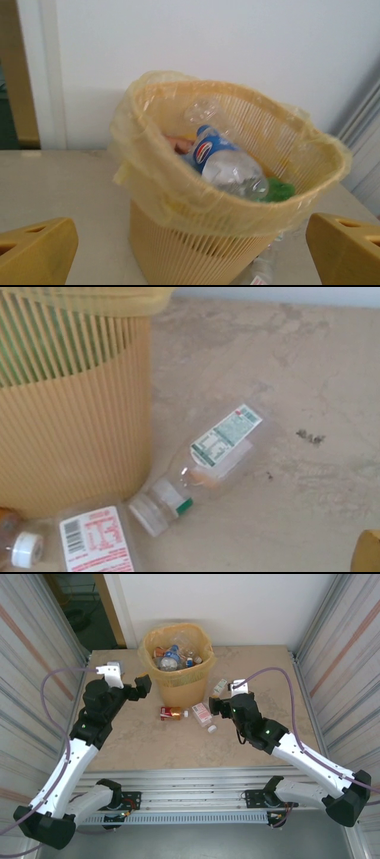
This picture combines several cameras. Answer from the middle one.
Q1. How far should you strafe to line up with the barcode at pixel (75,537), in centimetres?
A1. 7.4 left

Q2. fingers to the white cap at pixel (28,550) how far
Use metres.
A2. 0.282

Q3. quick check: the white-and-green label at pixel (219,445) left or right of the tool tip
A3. right

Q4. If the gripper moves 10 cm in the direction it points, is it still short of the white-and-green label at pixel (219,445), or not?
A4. yep

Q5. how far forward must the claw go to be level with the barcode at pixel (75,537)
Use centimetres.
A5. 17.7

